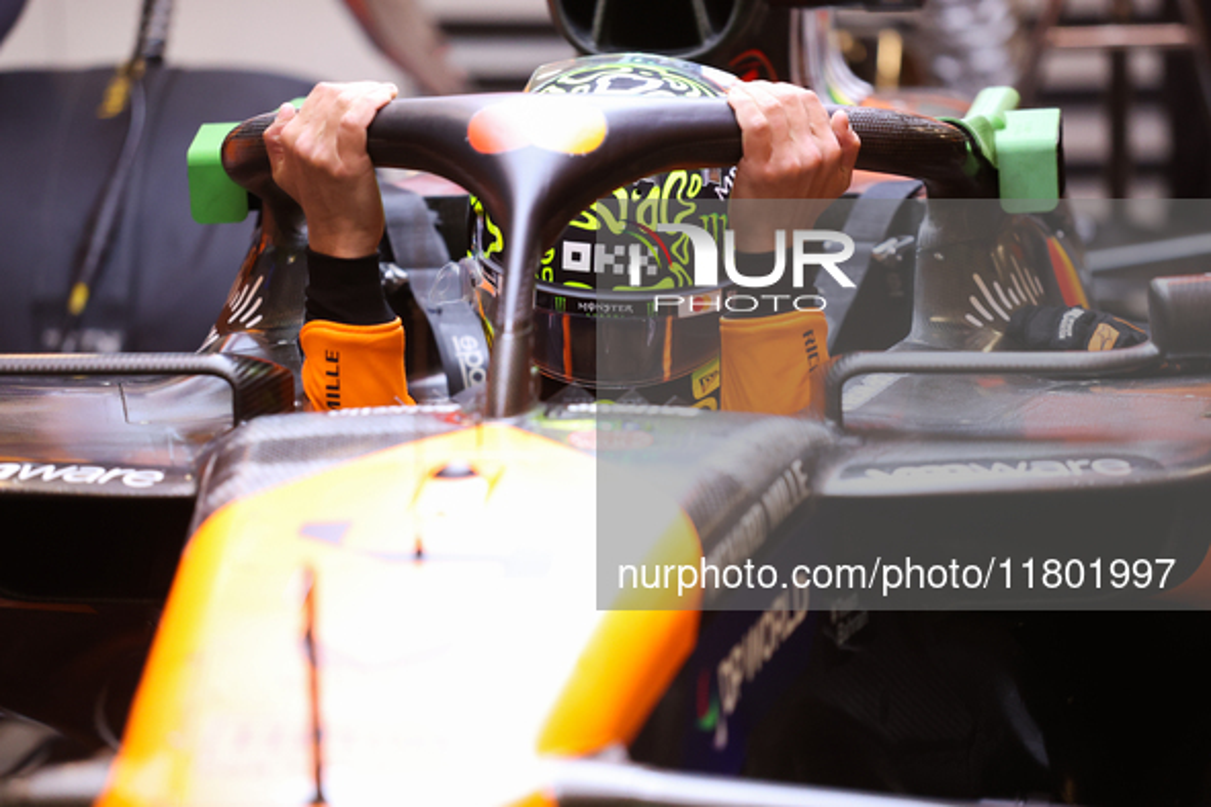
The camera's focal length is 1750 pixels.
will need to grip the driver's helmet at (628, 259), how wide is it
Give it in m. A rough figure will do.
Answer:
0.3 m.
